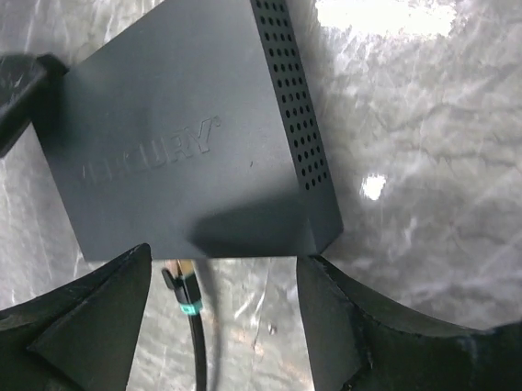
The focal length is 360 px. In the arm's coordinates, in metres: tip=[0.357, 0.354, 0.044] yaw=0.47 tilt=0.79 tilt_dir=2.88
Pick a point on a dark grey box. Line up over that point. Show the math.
Dark grey box: pixel (182, 141)
Where the gripper would land: (221, 254)
Gap right in the image ~ -0.018 m
Gap up in the image ~ 0.045 m
Image right, in the arm's axes = (cos(yaw), sin(yaw)) = (cos(0.47), sin(0.47)) = (0.892, 0.453)
Image up, in the arm's axes = (-sin(yaw), cos(yaw)) = (-0.453, 0.892)
Move = gap right * image right + gap up * image up = -0.018 * (0.892, 0.453) + 0.045 * (-0.453, 0.892) = (-0.036, 0.032) m
Goal = tip + move = (0.357, 0.354) + (-0.036, 0.032) = (0.321, 0.386) m
Distance to move = sqrt((-0.036)**2 + 0.032**2) = 0.048 m
Lined up before moving (within 0.02 m)? 0.048 >= 0.02, so no
